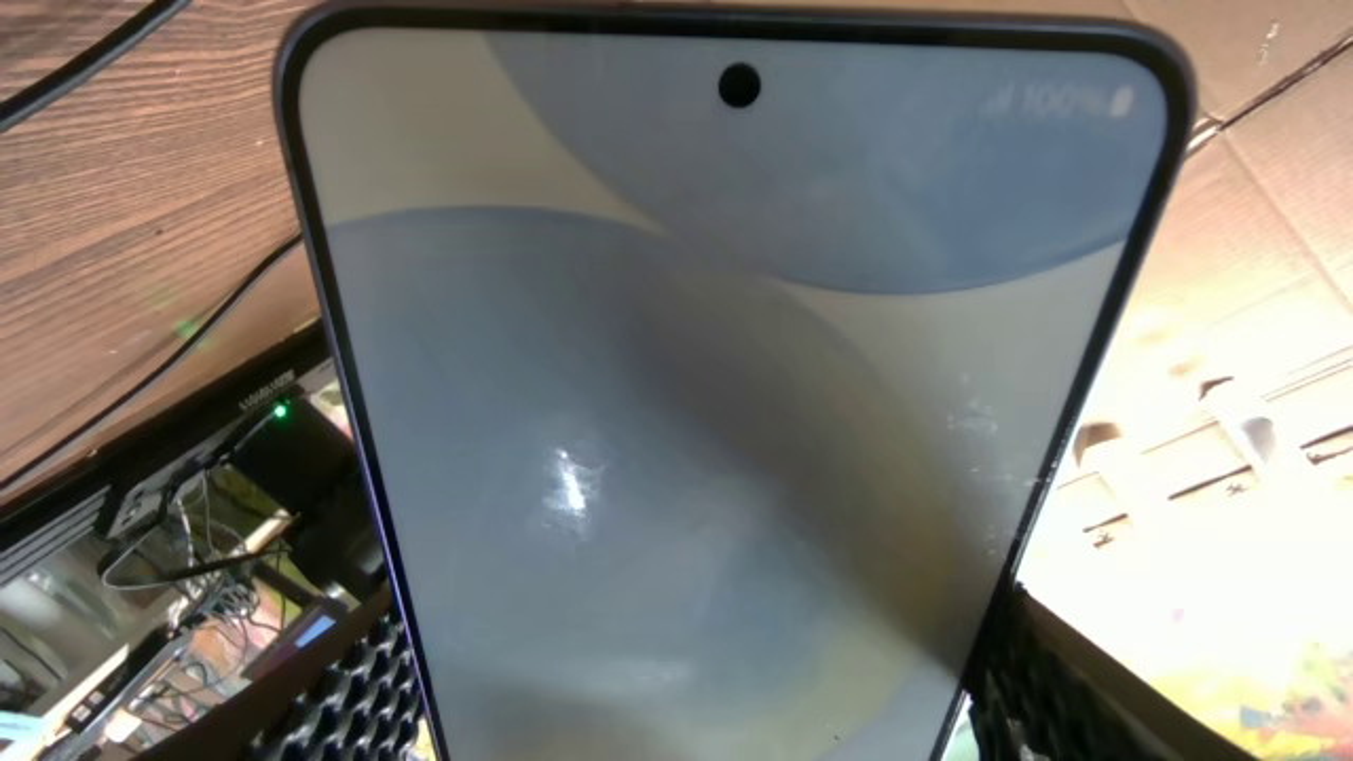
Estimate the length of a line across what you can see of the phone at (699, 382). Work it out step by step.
True size ~ 7.5 cm
Endpoints: (343, 382), (1089, 382)
Size in the image = 1089 - 343 = 746 px
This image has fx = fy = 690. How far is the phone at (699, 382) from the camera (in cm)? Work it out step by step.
Depth = focal length * true size / size in the image = 690 * 7.5 / 746 = 6.9 cm
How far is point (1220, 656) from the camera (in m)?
1.001
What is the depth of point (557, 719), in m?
0.095
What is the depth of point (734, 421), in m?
0.072
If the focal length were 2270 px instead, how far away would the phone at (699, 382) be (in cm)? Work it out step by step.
Depth = focal length * true size / size in the image = 2270 * 7.5 / 746 = 22.8 cm
